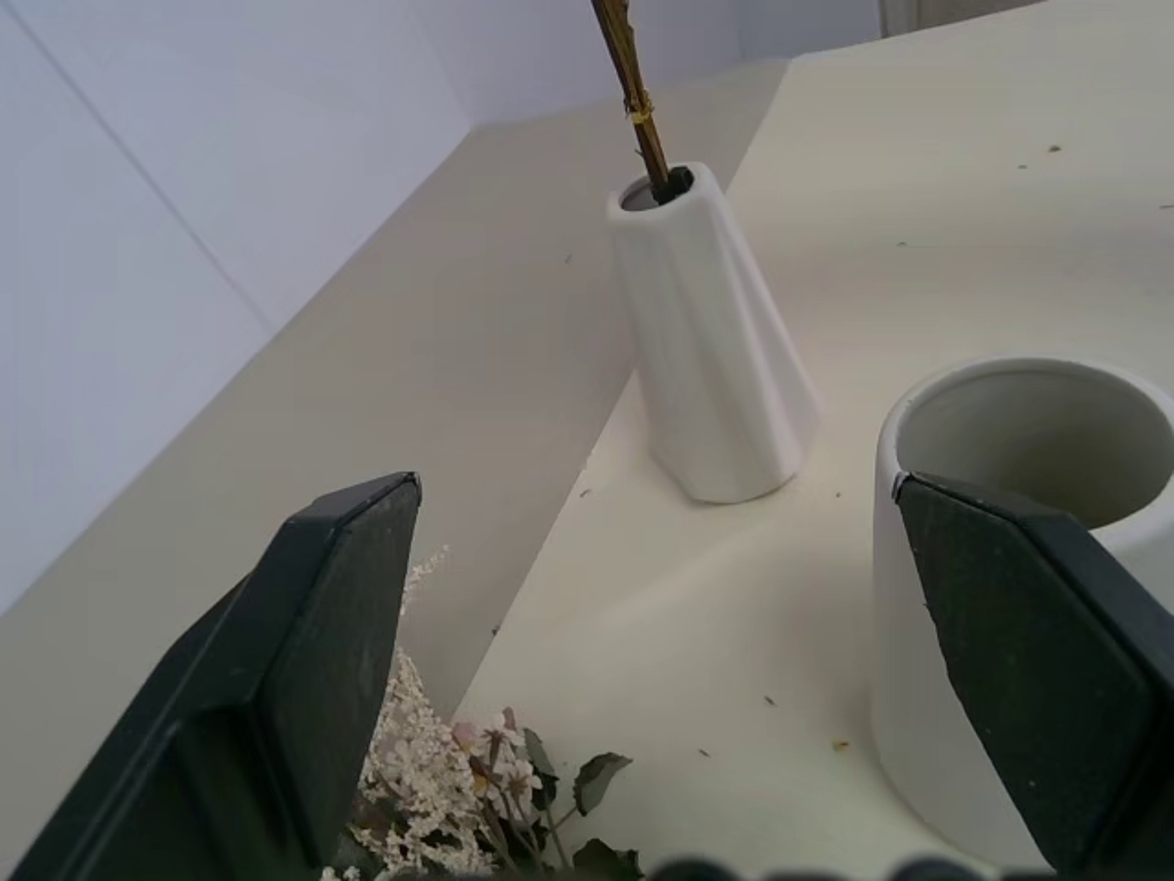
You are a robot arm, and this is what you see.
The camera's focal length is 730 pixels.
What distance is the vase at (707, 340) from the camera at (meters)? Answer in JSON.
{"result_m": 0.285}

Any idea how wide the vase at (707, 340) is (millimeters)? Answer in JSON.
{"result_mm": 60}

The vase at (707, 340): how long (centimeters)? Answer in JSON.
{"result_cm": 15.0}

